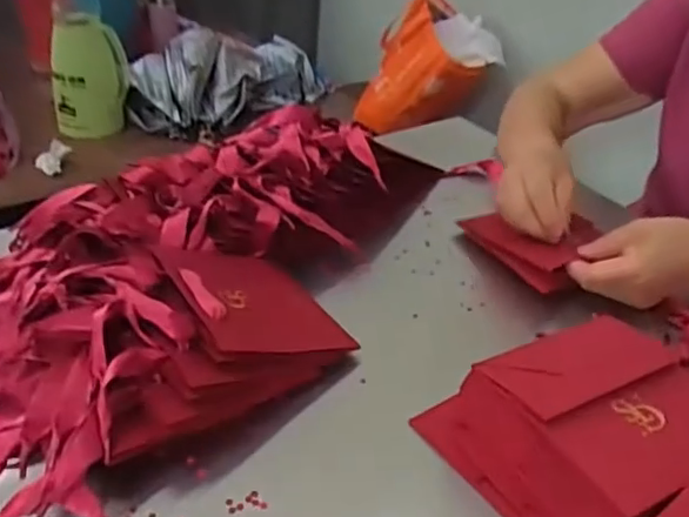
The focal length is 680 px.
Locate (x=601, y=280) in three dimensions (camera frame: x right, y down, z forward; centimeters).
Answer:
(23.5, 2.0, 62.7)

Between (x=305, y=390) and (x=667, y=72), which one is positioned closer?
(x=305, y=390)

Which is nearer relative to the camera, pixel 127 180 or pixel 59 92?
pixel 127 180

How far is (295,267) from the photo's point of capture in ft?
2.186

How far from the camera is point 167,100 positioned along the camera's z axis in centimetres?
147.0

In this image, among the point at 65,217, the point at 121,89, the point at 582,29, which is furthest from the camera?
the point at 582,29

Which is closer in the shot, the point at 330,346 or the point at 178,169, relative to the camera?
the point at 330,346

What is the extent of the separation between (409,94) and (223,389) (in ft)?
3.729

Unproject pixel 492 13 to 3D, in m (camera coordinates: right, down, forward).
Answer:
(0.370, -0.615, 1.718)

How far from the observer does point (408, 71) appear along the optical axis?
1515 millimetres

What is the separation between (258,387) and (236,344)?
0.038 meters

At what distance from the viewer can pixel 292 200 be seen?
0.645 meters

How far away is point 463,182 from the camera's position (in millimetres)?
838

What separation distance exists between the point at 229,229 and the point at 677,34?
63.7 cm

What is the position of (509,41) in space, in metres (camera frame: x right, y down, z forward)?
(0.416, -0.546, 1.723)

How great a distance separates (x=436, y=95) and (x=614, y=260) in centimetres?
94.3

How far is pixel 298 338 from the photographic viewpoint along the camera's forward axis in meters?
0.547

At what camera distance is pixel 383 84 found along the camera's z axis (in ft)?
5.073

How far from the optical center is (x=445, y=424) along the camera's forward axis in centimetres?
50.5

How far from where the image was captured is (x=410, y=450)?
0.493 meters

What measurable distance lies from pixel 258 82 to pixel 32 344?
1.161 meters

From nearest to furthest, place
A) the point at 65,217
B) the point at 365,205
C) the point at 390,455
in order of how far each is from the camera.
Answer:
the point at 390,455, the point at 65,217, the point at 365,205

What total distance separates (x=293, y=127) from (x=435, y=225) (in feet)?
0.615
